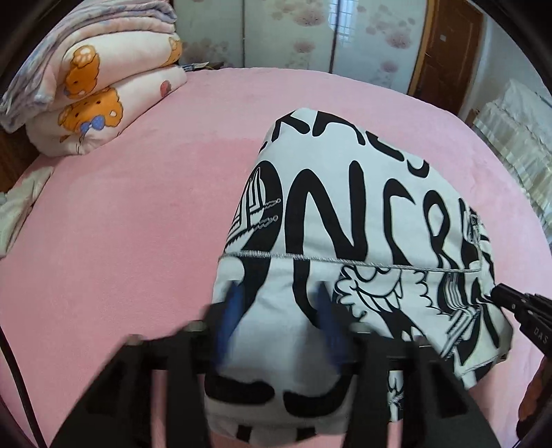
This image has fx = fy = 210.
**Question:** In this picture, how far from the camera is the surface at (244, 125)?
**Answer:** About 0.492 m.

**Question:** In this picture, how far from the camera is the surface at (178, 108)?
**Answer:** About 0.576 m.

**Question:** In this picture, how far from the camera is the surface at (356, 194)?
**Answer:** About 0.175 m.

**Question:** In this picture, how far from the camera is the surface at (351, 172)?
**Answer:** About 0.182 m.

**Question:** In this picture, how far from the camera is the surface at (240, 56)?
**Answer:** About 1.292 m.

